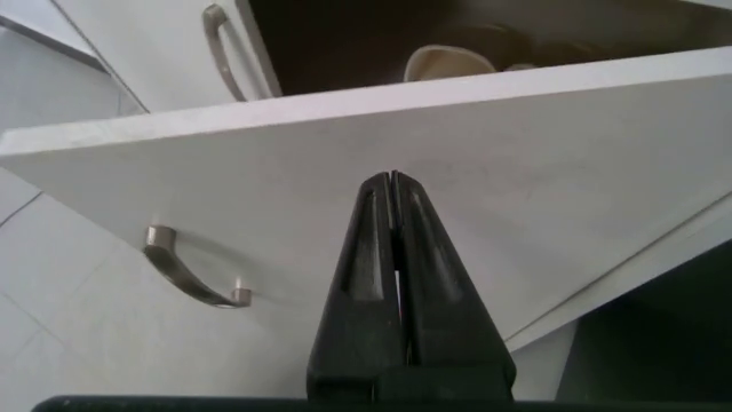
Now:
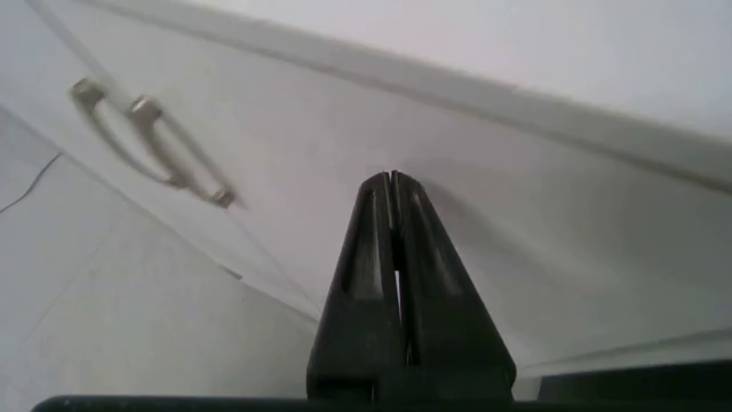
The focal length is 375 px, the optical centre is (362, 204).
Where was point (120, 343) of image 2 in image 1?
[157, 306]
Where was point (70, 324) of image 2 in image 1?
[113, 285]
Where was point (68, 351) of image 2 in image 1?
[109, 311]
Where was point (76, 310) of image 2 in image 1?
[119, 273]
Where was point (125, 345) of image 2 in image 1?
[161, 308]
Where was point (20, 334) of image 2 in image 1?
[68, 291]
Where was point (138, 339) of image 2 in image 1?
[174, 303]
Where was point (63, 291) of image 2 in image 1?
[109, 254]
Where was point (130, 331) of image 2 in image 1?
[167, 296]
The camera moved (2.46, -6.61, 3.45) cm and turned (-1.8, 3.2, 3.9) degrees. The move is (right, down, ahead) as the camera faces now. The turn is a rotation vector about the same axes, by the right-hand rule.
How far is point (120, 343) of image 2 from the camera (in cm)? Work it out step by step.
Same point in image 1: (157, 306)
Lens distortion: small
Corrected for the turn = (157, 306) rotated by (1.8, -3.2, -3.9) degrees = (138, 311)
Parallax in y = 311 - 343 = -32 px
Pixels from centre = 311 - 204 = 107 px
Depth = (focal length * move down - pixels from centre * move ahead) / parallax = (375 * (-6.61) - 107 * 3.45) / (-32) = (-2478.75 - 369.15) / (-32) = -2847.9 / (-32) = 89.0 cm
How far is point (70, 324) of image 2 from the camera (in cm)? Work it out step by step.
Same point in image 1: (113, 285)
Lens distortion: small
Corrected for the turn = (113, 285) rotated by (1.8, -3.2, -3.9) degrees = (90, 294)
Parallax in y = 294 - 324 = -30 px
Pixels from centre = 294 - 204 = 90 px
Depth = (focal length * move down - pixels from centre * move ahead) / parallax = (375 * (-6.61) - 90 * 3.45) / (-30) = (-2478.75 - 310.5) / (-30) = -2789.25 / (-30) = 93.0 cm
